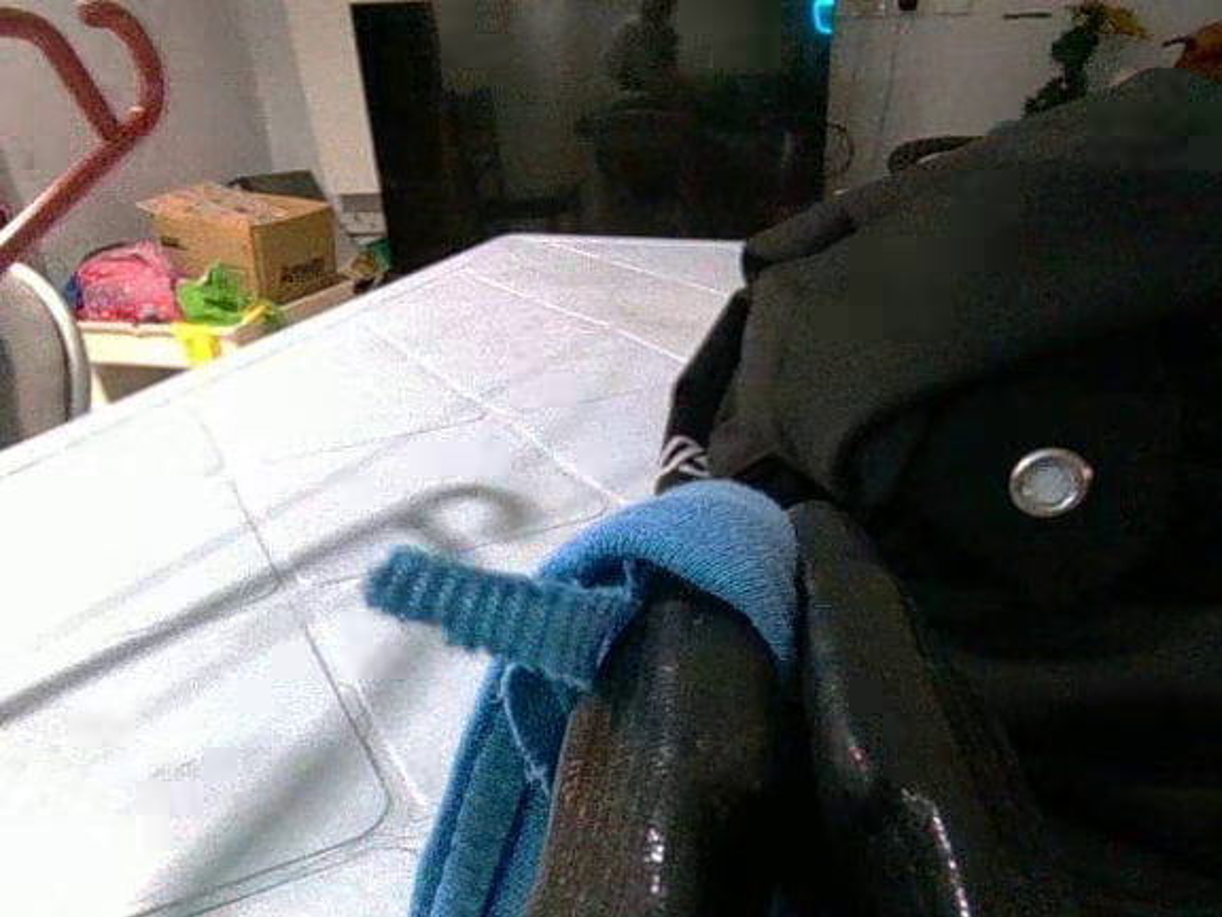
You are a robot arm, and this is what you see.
Question: Hey, how wide's the small round metal snap?
Answer: about 14 millimetres

Question: So how far away from us is the small round metal snap in this picture?
Answer: about 152 millimetres

